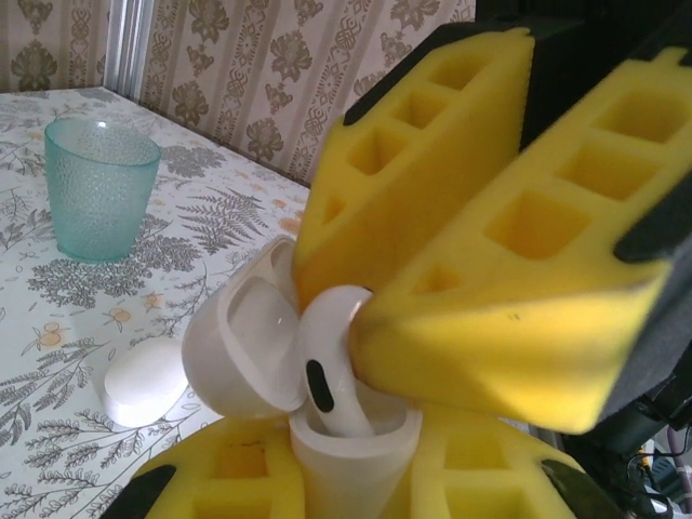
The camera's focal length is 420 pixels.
Q: If a caption for this image read 'the lid is on the left, the teal cup is on the right', would the caption contain an error?
A: yes
Q: From the camera's view, which of left or right makes the statement 'the white earbud at x=325, y=362 lies to the ___ of the teal cup' untrue?
A: left
Q: Someone says the teal cup is nearer to the camera than the lid. Are they right?
A: no
Q: Suppose you skip the teal cup except when it is nearer the camera than the white earbud at x=325, y=362. Do you skip the teal cup?
A: yes
Q: Drag the lid horizontally toward the nearest side edge of the frame. Which of its sides is at the back, right or left?
A: right
Q: With y measured upward from the image's bottom edge, is the y of the lid less than the y of the teal cup?
A: yes
